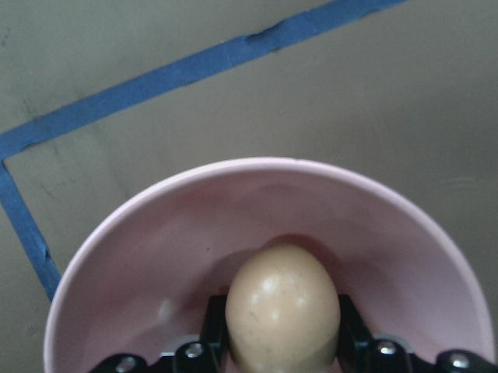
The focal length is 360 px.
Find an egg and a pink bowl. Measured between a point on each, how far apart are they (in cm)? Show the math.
Egg: pixel (282, 302), depth ≈ 12.0 cm
Pink bowl: pixel (137, 285), depth ≈ 13.9 cm
Gap across the image ≈ 5.5 cm
Depth gap = 13.9 − 12.0 = 1.9 cm
Straight-line distance = √(gap across the image² + depth gap²) = √(5.5² + 1.9²) = 5.8 cm
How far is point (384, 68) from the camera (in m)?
0.144
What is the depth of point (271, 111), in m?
0.147
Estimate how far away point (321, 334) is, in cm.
12.0
